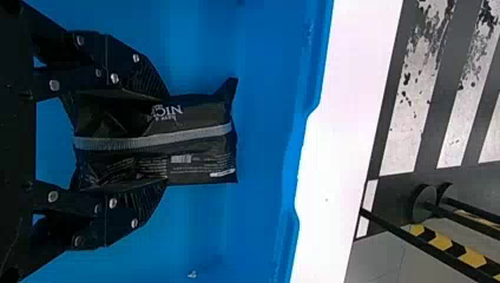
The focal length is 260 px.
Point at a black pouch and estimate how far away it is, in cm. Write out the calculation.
Location: (144, 139)
Edges: (75, 137), (235, 130)
Span in the image = sqrt((235 - 75)**2 + (137 - 130)**2) = 160 px
Real span ~ 10.9 cm
Distance = focal length * real span / span in the image = 260 * 10.9 / 160 = 17.7 cm
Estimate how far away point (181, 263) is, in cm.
23.9
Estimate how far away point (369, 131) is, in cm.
32.7
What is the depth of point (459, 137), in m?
2.086
